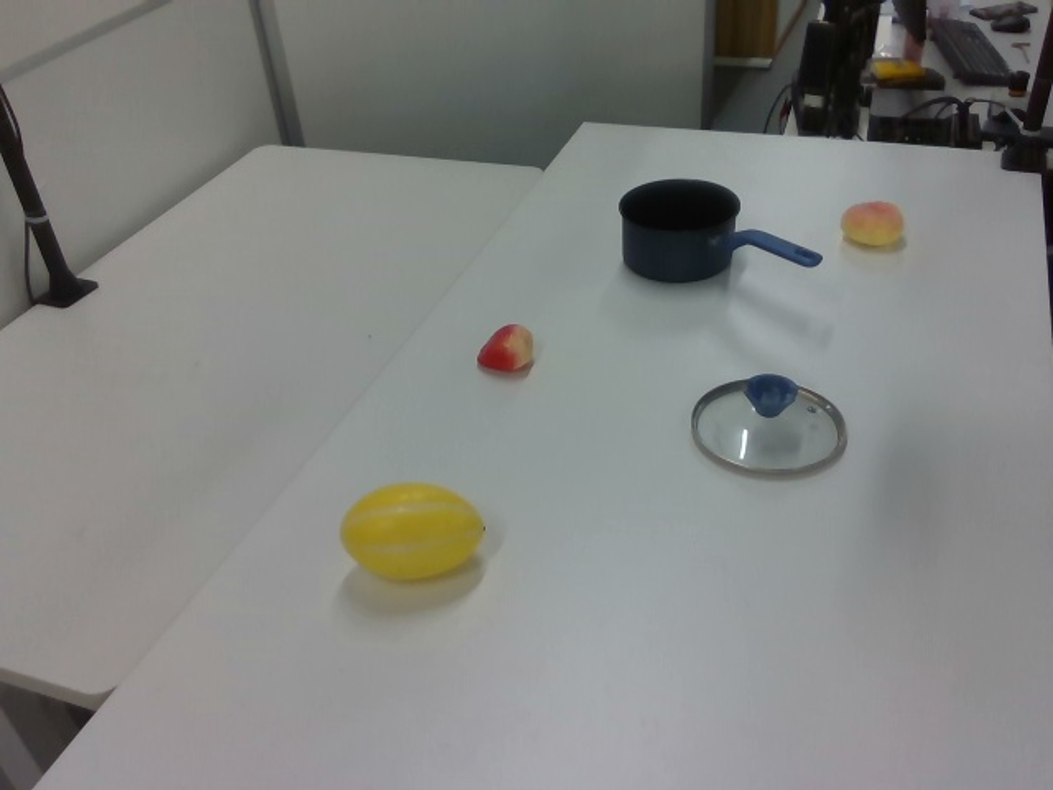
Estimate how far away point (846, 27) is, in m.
0.929
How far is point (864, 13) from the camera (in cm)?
96.3
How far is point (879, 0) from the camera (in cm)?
91.3
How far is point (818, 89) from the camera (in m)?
0.922
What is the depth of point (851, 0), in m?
0.908
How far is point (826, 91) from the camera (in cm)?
93.7
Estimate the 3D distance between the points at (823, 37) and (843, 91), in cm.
13.6
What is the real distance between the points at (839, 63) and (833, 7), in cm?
5.0
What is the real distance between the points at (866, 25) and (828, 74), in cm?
7.7
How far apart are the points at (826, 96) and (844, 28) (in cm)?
6.1
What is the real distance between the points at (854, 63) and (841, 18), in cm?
10.0
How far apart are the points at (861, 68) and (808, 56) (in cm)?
12.1
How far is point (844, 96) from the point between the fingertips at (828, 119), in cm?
4.5
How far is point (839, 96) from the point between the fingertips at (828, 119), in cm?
4.5
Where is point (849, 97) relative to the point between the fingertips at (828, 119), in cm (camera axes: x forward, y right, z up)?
2.2, 2.8, 2.8
